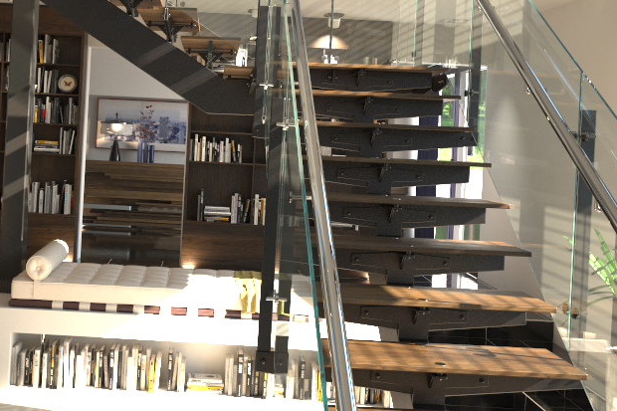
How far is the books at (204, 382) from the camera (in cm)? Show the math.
Edge pixels: (186, 383), (223, 384)
True size ≈ 27.8 cm
Apparent size = √((223 - 186)² + (384 - 383)²) = 37 px
Focal length ≈ 880 px
Depth = focal length · true size / apparent size = 880 · 27.8 / 37 = 661.2 cm
